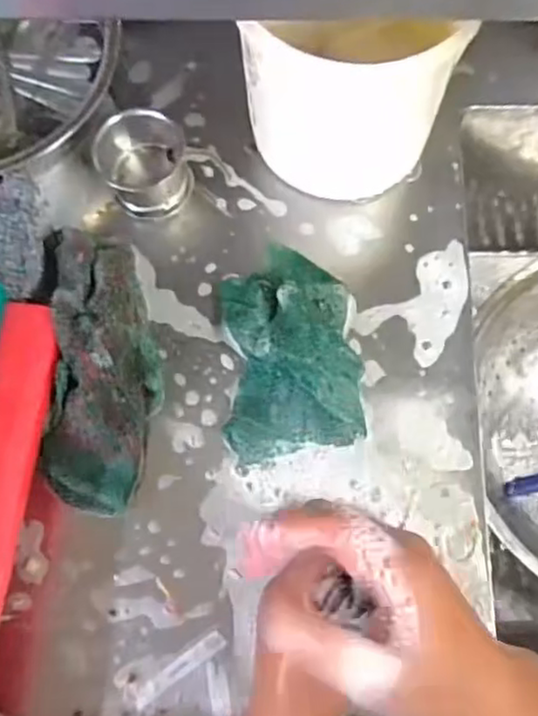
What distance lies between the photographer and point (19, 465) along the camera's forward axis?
0.508m

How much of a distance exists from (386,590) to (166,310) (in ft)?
1.185

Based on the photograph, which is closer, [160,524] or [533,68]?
[160,524]

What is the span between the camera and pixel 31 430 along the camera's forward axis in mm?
517

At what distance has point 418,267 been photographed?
60.0 cm

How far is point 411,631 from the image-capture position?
285 mm

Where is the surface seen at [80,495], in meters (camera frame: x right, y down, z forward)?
(-0.148, 0.108, 0.533)

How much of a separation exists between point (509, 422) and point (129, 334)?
51.8cm

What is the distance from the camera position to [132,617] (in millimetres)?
522

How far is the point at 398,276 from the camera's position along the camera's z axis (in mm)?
597

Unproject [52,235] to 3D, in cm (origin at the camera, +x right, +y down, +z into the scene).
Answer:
(-18.9, -10.7, 60.9)

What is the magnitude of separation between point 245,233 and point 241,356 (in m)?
0.118

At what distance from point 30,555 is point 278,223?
1.141 ft

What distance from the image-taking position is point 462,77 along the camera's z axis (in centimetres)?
65.6

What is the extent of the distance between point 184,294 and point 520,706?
1.352 feet

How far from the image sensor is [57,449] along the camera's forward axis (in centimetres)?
53.5

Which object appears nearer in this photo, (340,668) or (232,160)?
(340,668)

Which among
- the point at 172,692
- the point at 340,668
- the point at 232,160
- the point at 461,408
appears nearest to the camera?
the point at 340,668

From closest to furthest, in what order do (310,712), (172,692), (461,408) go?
(310,712) → (172,692) → (461,408)

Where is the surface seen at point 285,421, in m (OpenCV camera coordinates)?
(0.014, 0.051, 0.547)

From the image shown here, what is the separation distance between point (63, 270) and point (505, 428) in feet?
1.853

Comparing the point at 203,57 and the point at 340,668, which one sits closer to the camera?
the point at 340,668

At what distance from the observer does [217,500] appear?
0.543 metres
